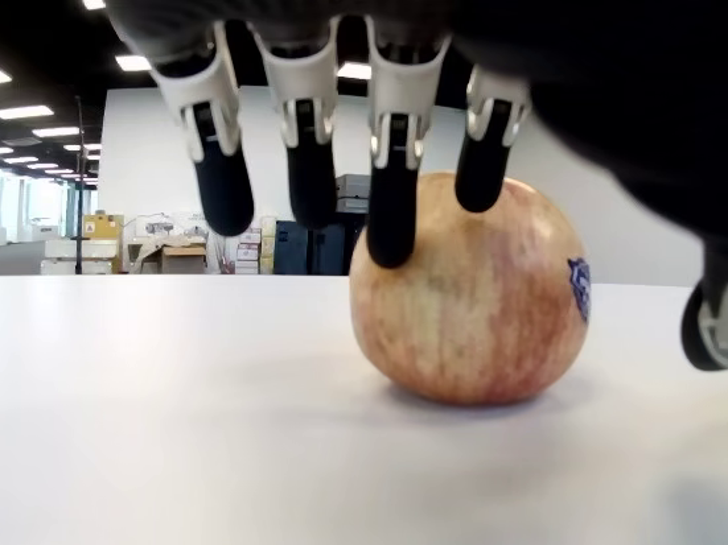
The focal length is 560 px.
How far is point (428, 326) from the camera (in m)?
0.15
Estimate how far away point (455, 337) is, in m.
0.15
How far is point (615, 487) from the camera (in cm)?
11.0
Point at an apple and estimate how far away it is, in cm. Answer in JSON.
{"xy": [472, 310], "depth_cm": 14.5}
